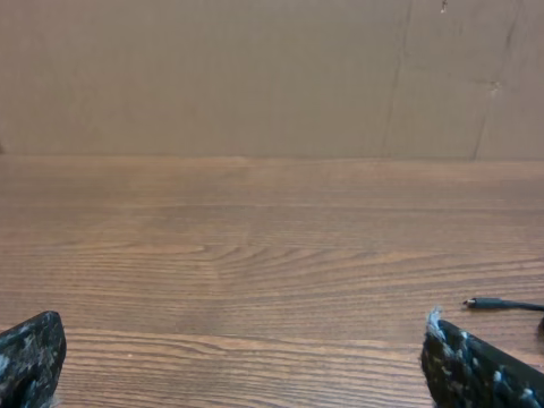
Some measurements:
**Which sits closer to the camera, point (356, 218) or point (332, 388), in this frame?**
That's point (332, 388).

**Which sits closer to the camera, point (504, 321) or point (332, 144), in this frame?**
That's point (504, 321).

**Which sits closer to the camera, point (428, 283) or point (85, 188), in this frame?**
That's point (428, 283).

